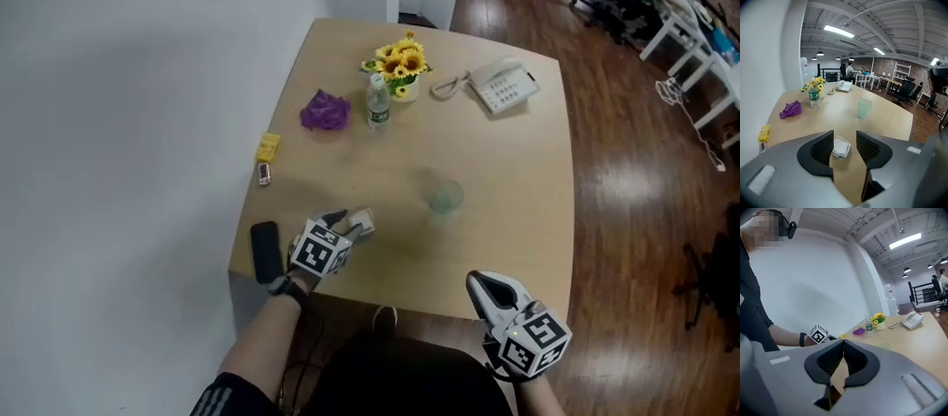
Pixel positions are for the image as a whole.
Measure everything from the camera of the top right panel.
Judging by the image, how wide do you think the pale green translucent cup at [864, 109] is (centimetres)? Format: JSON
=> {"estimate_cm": 6.7}
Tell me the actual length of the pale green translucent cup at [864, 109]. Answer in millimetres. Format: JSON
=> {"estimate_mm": 108}
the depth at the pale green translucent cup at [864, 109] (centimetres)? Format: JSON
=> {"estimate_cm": 29.9}
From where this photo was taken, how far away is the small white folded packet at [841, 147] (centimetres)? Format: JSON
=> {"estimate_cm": 17.2}
